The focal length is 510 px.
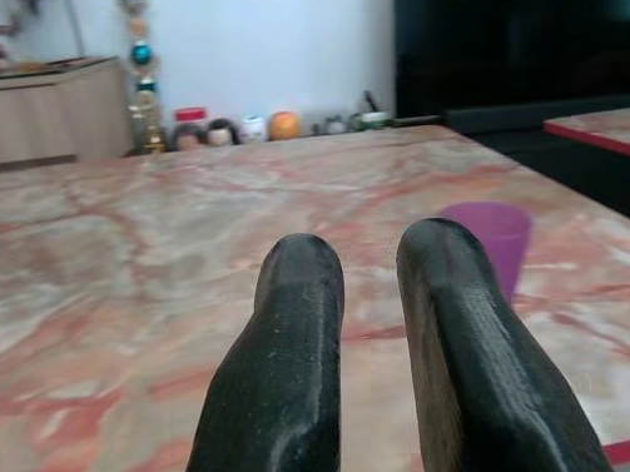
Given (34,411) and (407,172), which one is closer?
(34,411)

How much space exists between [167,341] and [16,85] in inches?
32.86

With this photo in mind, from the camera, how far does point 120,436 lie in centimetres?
31.5

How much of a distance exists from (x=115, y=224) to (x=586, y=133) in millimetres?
806

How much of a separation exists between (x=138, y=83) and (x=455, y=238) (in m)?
1.59

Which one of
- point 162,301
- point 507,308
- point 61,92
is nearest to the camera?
point 507,308

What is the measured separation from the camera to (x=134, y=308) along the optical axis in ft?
1.49

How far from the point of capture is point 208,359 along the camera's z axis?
0.38m

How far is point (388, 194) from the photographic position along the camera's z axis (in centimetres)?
67.3

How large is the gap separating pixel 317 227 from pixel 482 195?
0.727ft

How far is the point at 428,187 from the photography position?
27.05 inches

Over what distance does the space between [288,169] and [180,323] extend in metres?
0.45

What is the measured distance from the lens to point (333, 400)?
0.203 ft

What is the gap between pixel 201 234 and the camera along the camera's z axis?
0.60 metres

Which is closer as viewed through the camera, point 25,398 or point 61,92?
point 25,398

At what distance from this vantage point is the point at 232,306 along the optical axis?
443 mm

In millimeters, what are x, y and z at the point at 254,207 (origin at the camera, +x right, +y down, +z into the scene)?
(-79, -38, 671)

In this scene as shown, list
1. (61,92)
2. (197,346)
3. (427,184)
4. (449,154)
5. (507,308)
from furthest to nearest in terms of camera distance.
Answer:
(61,92), (449,154), (427,184), (197,346), (507,308)

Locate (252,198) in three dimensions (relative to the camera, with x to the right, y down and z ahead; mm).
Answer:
(-86, -52, 705)

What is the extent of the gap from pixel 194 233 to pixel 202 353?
0.25 m

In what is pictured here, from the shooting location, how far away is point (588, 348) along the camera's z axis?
345mm

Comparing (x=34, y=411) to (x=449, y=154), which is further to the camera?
(x=449, y=154)

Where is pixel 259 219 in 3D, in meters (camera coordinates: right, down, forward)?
(-0.068, -0.020, 0.630)
